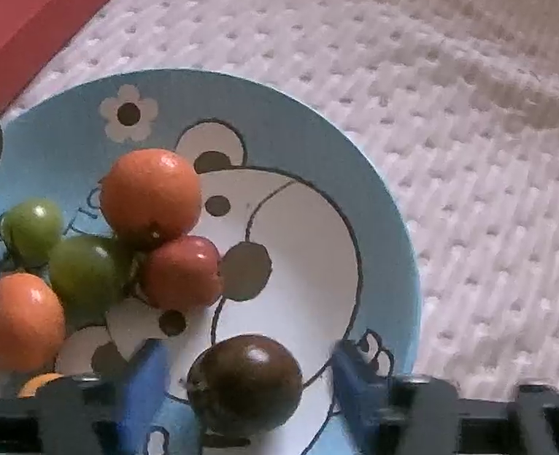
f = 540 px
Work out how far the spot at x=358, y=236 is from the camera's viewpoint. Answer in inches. 8.8in
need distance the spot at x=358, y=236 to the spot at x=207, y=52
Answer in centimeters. 13.6cm
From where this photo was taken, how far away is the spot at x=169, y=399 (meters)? 0.200m
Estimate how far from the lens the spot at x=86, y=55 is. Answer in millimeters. 275mm
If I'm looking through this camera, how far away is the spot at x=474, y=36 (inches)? 12.3in
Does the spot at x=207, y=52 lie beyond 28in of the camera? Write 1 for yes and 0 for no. 0
